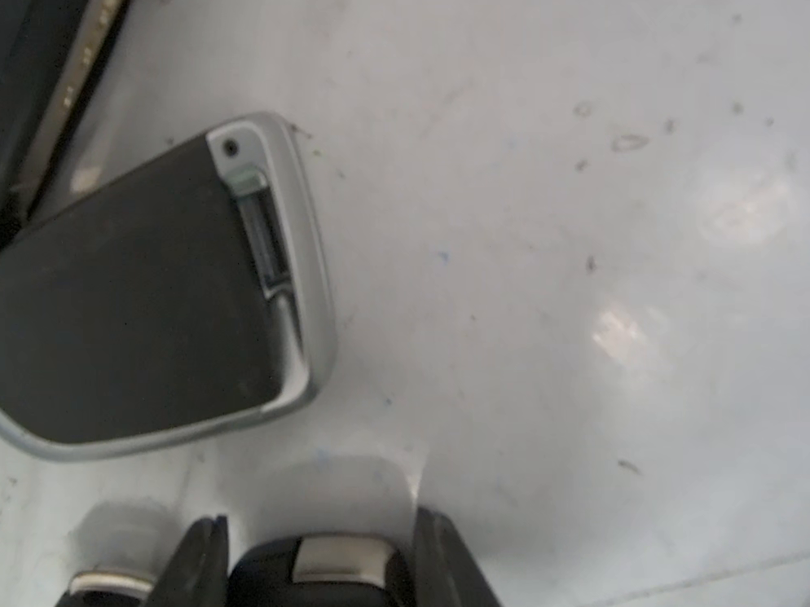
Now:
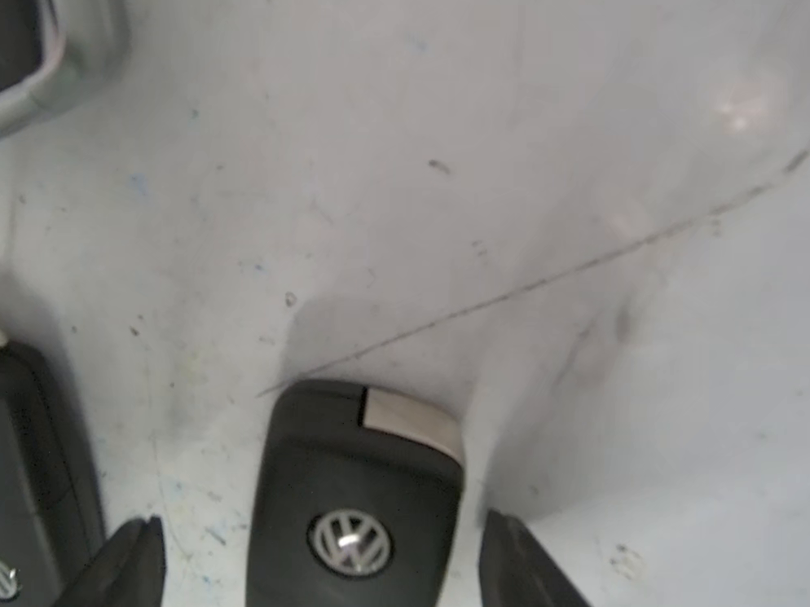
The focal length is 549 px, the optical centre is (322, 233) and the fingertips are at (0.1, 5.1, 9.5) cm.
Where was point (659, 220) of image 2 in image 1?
out of view
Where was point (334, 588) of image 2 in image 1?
out of view
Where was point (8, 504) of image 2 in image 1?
out of view
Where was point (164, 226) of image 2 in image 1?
[343, 493]
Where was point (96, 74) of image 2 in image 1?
[321, 390]
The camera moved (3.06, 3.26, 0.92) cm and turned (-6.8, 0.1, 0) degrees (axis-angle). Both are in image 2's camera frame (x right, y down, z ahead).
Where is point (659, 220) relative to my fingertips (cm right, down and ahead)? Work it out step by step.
In image 1: out of view, so can't triangulate
Depth by eye: about 7.6 cm
Right of the camera = (x - centre x) * depth / focal length = (659 - 322) * 7.6 / 549 = 4.7 cm
Down from the camera = (y - centre y) * depth / focal length = (220 - 233) * 7.6 / 549 = -0.2 cm
Offset = (right, down, depth) - fingertips = (4.7, -0.2, 7.6) - (0.1, 5.1, 9.5) = (4.6, -5.3, -1.9) cm
Would the fingertips close on that exact spot? no
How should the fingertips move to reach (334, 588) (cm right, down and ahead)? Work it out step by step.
In image 1: out of view, so can't triangulate
Depth by eye: about 9.3 cm
Right of the camera: about 0.2 cm
Down from the camera: about 5.6 cm
Offset = (right, down, depth) - fingertips = (0.2, 5.6, 9.3) - (0.1, 5.1, 9.5) = (0.1, 0.5, -0.2) cm
Would the fingertips close on that exact spot? yes
